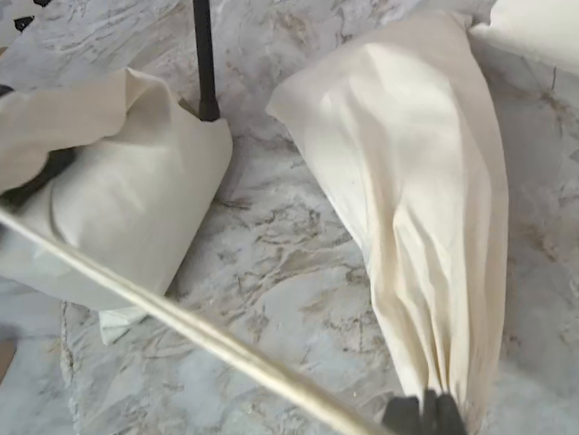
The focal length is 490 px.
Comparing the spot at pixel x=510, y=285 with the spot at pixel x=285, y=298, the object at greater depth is the spot at pixel x=285, y=298.
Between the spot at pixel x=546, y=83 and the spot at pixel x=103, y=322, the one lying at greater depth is the spot at pixel x=103, y=322.
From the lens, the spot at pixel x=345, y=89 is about 32.5 cm away.
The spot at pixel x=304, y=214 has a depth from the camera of 41.8 cm.
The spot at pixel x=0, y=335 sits 50.4 cm from the camera.
